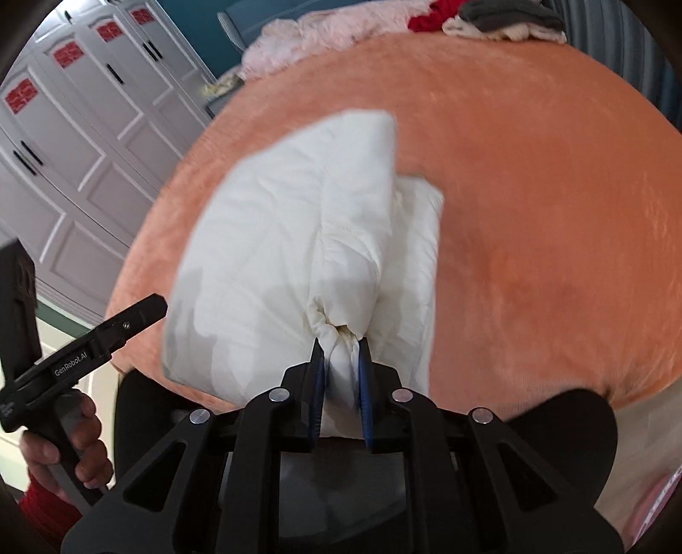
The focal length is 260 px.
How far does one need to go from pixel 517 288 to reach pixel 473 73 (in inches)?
22.68

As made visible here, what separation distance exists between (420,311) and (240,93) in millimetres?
1491

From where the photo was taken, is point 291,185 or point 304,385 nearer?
point 304,385

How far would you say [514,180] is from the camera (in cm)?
26.1

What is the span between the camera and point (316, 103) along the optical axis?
57.9cm

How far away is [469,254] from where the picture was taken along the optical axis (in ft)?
0.793

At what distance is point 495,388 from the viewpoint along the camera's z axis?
0.177m

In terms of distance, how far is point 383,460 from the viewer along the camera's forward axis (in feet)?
0.666

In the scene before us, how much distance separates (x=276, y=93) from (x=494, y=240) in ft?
3.061

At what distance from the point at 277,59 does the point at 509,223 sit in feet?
4.820

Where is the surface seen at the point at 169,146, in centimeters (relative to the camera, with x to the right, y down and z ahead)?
(-113.1, -85.8, 129.8)

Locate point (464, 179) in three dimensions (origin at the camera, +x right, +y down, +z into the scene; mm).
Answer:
(155, -123, 289)

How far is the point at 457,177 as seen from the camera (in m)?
0.295

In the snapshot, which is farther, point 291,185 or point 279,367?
point 291,185

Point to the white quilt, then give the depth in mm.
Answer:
[273,255], 177 mm

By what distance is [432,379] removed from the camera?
0.202m

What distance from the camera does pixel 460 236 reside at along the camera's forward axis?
255mm
